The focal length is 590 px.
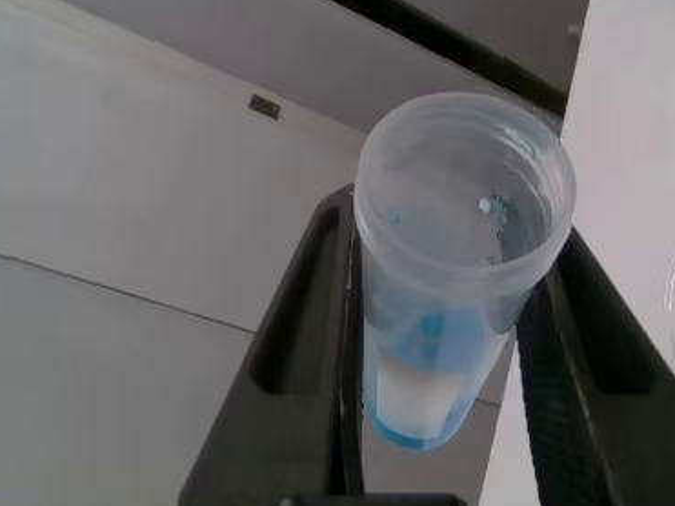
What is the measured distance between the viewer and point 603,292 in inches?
3.57

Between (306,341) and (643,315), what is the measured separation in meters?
0.271

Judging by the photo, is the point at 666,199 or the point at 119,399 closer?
the point at 666,199

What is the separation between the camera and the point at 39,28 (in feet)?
2.460

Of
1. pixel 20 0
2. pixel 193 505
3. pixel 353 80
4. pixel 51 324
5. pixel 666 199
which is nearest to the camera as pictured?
pixel 193 505

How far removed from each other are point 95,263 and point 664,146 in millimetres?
853

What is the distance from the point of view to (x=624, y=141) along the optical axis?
1.160ft

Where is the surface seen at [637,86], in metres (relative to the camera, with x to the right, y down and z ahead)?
(0.192, -0.106, 0.358)

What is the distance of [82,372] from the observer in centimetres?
96.6

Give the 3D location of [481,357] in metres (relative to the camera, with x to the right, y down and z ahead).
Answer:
(0.028, 0.020, 0.112)

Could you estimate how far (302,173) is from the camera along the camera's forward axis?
2.931ft

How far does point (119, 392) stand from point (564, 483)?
998mm

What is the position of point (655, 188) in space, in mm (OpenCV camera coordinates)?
(180, -37, 319)

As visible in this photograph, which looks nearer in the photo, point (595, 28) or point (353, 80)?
point (595, 28)

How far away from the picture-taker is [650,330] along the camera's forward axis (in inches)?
11.54

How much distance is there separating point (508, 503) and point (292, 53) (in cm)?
84.7

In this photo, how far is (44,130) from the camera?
82.7cm

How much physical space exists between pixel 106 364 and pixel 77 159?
33.6 centimetres

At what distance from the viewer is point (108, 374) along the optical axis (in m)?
0.978

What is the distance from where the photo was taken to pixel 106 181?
879 millimetres

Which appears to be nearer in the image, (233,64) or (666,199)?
(666,199)

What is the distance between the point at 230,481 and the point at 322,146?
0.823 meters

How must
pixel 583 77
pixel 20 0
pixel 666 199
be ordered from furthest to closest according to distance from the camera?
pixel 20 0
pixel 583 77
pixel 666 199
